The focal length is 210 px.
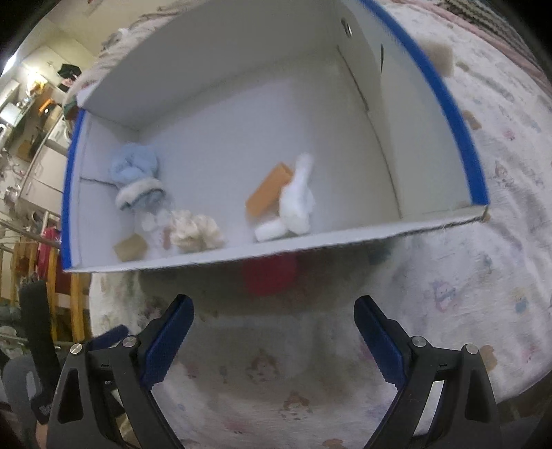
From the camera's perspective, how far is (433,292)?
0.128 m

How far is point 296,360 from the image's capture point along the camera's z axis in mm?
154

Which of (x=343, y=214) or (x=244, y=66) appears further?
(x=244, y=66)

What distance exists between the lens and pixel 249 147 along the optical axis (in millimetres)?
199

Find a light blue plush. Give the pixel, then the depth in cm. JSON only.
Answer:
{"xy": [136, 176], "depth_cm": 20.0}

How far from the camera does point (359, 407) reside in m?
0.123

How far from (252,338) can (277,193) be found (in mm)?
126

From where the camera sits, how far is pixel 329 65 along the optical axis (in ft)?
0.558

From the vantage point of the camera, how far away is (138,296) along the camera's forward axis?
0.755 ft

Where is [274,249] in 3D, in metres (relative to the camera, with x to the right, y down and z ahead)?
(0.000, 0.004, 0.072)

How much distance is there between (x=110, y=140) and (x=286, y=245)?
0.315 metres

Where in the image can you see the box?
(445, 100)

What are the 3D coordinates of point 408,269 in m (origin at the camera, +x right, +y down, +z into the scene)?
(0.107, 0.024, 0.144)

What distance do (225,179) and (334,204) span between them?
0.363 feet

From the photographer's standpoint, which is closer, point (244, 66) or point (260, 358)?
point (260, 358)

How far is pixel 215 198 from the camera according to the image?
0.211m

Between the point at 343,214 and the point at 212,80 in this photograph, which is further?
the point at 212,80

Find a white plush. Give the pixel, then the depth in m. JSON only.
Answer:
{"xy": [296, 200], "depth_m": 0.161}

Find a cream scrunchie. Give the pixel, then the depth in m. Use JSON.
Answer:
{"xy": [196, 231], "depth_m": 0.181}

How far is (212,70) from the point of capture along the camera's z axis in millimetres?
189

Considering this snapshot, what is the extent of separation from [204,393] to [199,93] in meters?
0.360

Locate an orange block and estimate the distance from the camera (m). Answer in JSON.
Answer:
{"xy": [269, 188], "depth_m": 0.173}
